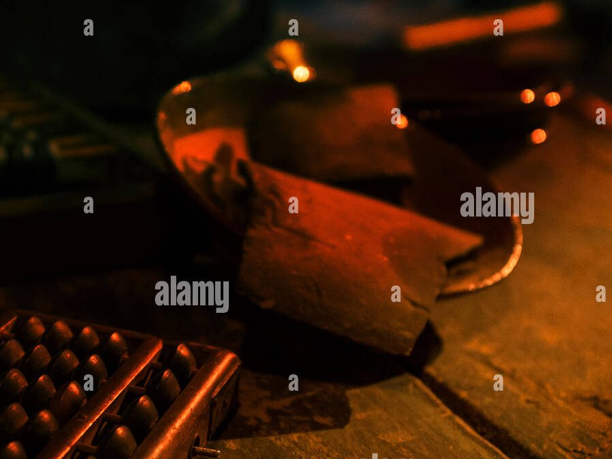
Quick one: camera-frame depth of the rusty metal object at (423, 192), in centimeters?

45.1

